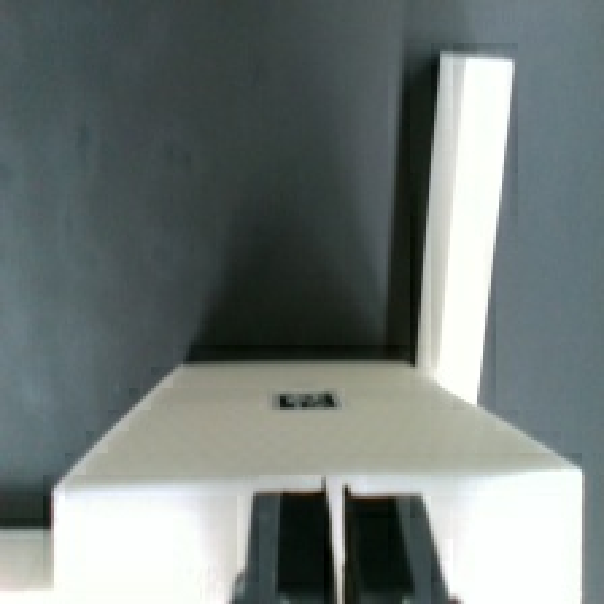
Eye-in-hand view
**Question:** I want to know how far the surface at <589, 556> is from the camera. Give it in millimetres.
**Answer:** ~272 millimetres.

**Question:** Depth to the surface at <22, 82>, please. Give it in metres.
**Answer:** ~0.191 metres.

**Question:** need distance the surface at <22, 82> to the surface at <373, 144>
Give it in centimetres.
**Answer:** ~16.1 centimetres.

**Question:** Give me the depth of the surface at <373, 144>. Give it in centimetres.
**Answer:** ~20.9 centimetres.

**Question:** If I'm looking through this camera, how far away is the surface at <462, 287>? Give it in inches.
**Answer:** ~7.6 inches.

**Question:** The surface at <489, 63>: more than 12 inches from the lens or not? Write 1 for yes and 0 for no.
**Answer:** 0

